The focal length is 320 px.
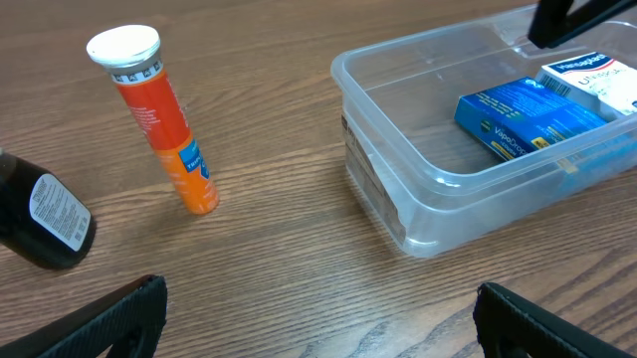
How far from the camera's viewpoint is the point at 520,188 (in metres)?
0.210

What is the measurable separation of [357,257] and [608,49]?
0.338m

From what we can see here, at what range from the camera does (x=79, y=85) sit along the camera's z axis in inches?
15.25

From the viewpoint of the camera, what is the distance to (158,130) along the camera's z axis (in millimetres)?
191

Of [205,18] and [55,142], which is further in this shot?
[205,18]

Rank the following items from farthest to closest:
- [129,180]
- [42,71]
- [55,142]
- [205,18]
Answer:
[205,18] → [42,71] → [55,142] → [129,180]

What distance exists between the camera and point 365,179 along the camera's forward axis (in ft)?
0.816

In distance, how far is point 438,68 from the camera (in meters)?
0.272

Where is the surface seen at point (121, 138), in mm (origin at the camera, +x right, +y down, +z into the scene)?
(-199, -42, 322)

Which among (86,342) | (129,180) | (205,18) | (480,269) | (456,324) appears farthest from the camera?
(205,18)

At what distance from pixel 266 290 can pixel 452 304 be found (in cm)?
12.3

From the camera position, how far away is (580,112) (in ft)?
0.881

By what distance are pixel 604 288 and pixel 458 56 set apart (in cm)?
20.1

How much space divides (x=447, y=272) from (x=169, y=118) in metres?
0.206

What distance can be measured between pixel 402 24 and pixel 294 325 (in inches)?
16.99

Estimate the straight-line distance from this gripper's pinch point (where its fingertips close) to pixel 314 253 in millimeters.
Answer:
142

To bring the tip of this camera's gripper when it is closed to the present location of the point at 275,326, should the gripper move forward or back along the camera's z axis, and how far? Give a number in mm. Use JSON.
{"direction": "forward", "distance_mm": 108}

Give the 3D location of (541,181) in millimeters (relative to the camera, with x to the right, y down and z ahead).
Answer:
(151, 1, 218)

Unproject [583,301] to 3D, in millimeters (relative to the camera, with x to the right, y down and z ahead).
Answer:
(172, 79, 208)

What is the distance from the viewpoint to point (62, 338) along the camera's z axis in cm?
5.9

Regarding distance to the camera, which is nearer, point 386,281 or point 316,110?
point 386,281

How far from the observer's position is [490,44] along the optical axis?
0.279 metres

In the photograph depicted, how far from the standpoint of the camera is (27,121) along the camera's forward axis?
34.4 cm

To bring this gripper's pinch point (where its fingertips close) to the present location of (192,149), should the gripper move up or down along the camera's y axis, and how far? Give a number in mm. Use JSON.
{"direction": "up", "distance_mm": 54}

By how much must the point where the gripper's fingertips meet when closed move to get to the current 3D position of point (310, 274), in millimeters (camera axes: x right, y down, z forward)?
(-6, 32, 130)

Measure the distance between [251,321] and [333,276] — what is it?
0.061m

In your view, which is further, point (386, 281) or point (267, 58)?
point (267, 58)
